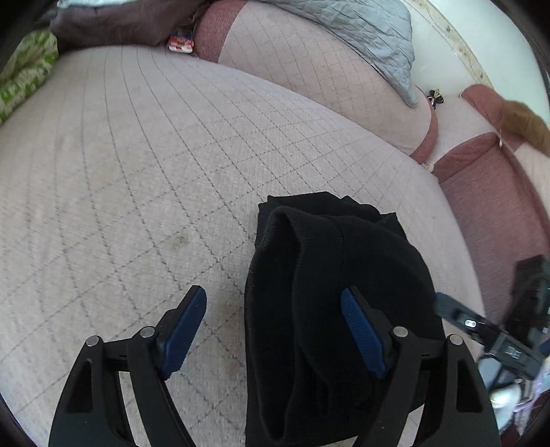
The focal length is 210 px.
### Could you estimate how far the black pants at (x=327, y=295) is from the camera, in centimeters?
Roughly 10.2 cm from the viewpoint.

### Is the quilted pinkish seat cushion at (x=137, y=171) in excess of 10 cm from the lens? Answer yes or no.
Yes

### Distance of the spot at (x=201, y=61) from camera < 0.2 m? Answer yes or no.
No

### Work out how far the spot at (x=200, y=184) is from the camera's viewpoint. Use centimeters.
The spot at (x=200, y=184) sits about 17.0 cm away.

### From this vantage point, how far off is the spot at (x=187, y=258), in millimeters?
135 mm.

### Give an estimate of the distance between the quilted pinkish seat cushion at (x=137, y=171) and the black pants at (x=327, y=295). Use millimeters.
Around 172 mm, point to point.

